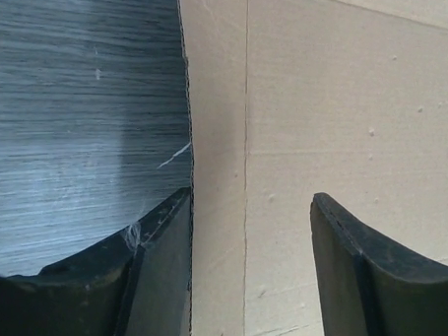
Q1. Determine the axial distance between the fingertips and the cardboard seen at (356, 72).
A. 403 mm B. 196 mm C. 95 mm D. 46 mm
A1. C.

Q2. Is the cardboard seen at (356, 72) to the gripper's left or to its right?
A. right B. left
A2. A.

